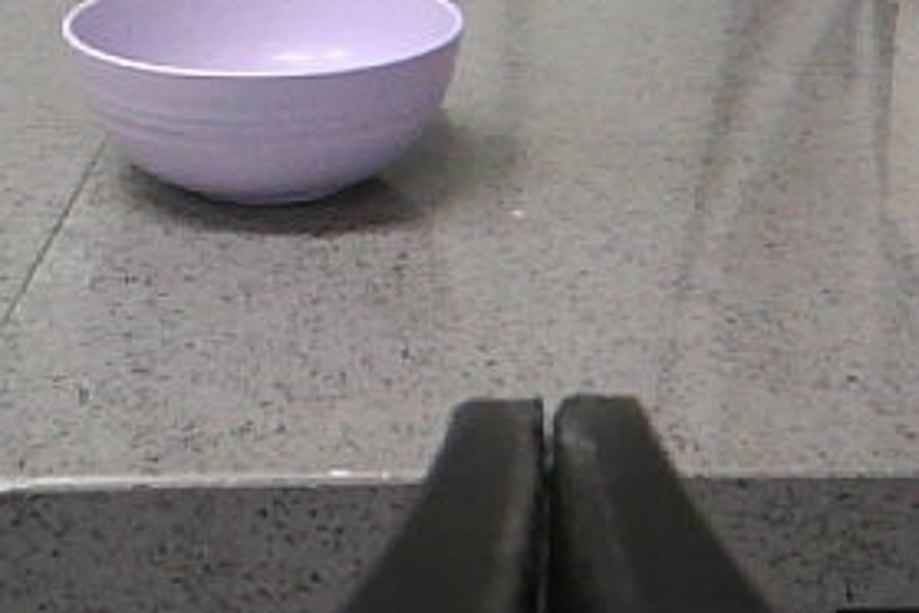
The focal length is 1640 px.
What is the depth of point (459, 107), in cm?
66.8
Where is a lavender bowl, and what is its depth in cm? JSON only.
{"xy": [258, 87], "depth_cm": 50.3}
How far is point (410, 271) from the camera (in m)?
0.51
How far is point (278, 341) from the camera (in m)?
0.46
